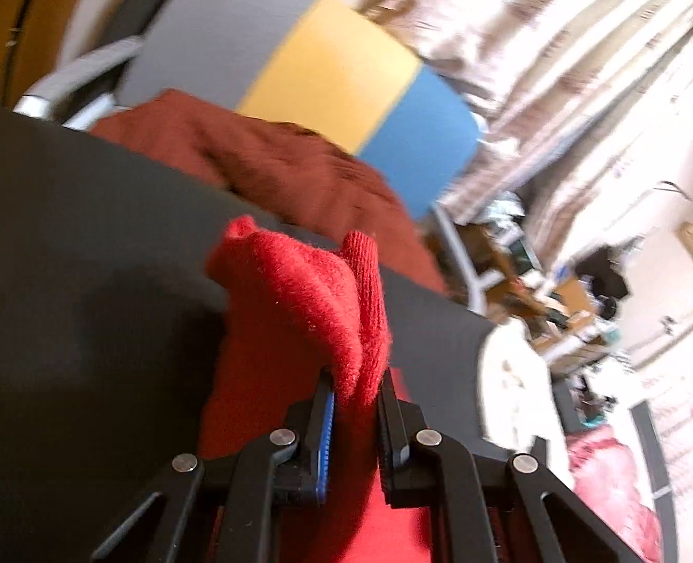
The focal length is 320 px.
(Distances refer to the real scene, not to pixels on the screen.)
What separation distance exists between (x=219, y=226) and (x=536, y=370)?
32.08 inches

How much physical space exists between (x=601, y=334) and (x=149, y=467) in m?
3.154

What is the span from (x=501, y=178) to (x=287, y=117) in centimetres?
93.0

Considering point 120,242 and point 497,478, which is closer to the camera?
point 497,478

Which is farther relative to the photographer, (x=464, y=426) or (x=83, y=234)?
(x=464, y=426)

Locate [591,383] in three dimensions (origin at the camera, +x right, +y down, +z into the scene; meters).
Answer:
(2.165, 0.893, 2.084)

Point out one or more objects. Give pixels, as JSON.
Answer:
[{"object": "red sweater", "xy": [320, 302]}]

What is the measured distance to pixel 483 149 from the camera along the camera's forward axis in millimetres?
1076

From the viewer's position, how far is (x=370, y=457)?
94mm

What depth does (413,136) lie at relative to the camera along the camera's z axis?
0.933 metres

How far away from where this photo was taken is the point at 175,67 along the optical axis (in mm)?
627

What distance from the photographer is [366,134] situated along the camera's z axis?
0.898 meters

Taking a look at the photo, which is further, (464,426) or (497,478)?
(464,426)

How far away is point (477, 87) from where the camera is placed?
922mm

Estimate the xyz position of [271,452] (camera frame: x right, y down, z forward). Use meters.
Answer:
(-0.019, 0.043, 0.071)

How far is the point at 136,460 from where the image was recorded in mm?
179

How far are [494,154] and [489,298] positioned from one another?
2.038 ft

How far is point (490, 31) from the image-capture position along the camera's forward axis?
755 millimetres
